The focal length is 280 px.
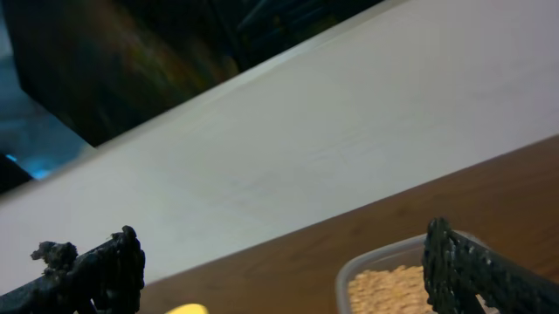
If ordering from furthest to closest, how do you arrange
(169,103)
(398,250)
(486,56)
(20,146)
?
(20,146), (169,103), (486,56), (398,250)

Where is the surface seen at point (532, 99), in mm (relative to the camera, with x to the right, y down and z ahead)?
(509, -111, 558)

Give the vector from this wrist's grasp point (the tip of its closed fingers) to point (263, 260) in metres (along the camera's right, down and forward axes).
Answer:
(-0.028, 0.191, 0.514)

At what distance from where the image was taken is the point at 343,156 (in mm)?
620

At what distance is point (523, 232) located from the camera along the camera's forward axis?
0.379m

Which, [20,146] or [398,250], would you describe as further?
[20,146]

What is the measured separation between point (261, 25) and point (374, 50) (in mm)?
246

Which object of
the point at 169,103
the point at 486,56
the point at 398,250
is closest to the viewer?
the point at 398,250

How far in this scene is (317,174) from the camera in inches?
24.98

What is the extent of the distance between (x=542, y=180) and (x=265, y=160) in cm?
49.5

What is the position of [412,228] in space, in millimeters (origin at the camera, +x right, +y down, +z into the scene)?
(237, 128, 490)

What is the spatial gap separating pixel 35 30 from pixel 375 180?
870 millimetres

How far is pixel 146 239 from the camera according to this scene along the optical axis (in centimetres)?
71.5

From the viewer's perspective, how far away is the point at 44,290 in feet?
0.212

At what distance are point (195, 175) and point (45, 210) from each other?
425 millimetres

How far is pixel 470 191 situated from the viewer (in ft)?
1.698

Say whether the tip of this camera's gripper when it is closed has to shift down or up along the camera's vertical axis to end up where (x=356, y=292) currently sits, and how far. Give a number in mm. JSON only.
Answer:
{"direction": "down", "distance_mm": 122}

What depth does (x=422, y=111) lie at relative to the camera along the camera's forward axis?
58.4cm

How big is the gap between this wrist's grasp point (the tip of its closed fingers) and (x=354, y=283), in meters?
0.285

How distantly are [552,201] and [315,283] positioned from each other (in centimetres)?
37.1

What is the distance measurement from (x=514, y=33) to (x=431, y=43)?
0.152m

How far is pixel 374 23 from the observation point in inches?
21.93

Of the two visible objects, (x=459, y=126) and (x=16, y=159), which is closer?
(x=459, y=126)

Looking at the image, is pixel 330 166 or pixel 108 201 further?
pixel 108 201

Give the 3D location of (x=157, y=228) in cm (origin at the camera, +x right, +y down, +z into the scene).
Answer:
(-29.7, 18.1, 70.4)

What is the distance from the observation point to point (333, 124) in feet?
1.993

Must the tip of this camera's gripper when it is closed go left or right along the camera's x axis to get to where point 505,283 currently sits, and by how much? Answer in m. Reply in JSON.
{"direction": "right", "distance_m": 0.050}
